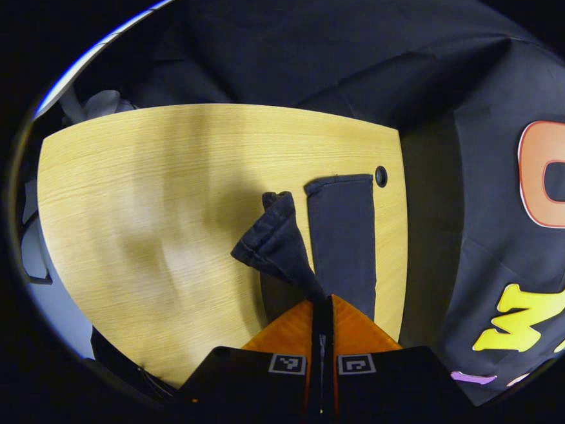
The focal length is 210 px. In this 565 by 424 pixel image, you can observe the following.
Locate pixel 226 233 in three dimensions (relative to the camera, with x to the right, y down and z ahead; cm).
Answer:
(-7.1, 2.9, 25.1)

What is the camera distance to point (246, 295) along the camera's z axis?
265 mm

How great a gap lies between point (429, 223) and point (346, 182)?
296mm

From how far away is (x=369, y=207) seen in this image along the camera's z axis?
15.68 inches

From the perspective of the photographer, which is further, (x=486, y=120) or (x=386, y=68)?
(x=386, y=68)

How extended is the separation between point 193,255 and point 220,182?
0.341 feet

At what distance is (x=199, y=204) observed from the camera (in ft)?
0.759

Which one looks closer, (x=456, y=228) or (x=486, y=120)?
(x=486, y=120)

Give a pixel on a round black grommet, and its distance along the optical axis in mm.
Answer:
(381, 176), 429 mm

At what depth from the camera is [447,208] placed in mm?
377

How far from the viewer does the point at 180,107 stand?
20.3 cm

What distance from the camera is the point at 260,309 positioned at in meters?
0.276

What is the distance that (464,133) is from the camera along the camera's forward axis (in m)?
0.287

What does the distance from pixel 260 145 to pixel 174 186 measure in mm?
129

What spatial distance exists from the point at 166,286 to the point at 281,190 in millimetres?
213

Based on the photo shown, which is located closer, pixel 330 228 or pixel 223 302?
pixel 223 302

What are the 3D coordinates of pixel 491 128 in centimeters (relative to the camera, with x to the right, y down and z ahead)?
(42.1, -21.3, 22.6)

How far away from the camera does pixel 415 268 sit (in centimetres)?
50.6
